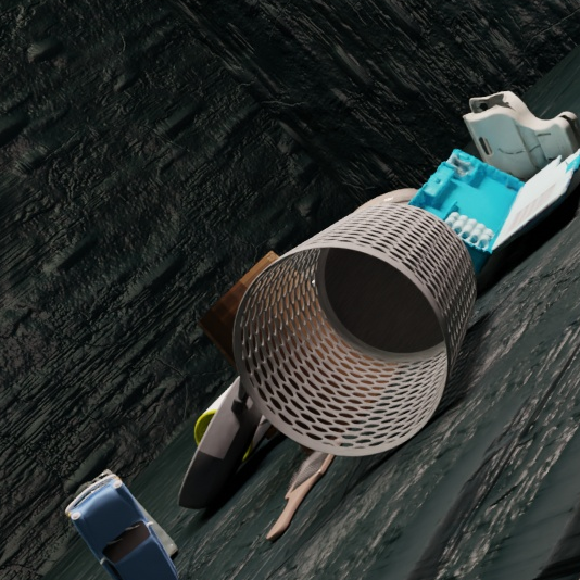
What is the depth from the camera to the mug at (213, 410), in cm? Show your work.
Edge pixels: (238, 378), (244, 461)
Real span parallel to the image plane: about 11.4 cm
Apparent span = sqrt((244 - 238)^2 + (461 - 378)^2) = 83 px
Focal length: about 1000 px
Depth = focal length * real span / apparent span = 1000 * 11.4 / 83 = 137.3 cm
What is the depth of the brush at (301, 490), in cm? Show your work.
Edge pixels: (324, 454), (266, 539)
Real span parallel to the image plane: about 8.7 cm
Apparent span = sqrt((324 - 266)^2 + (539 - 454)^2) = 103 px
Depth = focal length * real span / apparent span = 1000 * 8.7 / 103 = 84.5 cm
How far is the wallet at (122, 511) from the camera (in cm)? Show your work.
Edge pixels: (102, 473), (174, 557)
Real span parallel to the image plane: about 12.9 cm
Apparent span = sqrt((174 - 102)^2 + (557 - 473)^2) = 111 px
Depth = focal length * real span / apparent span = 1000 * 12.9 / 111 = 116.2 cm
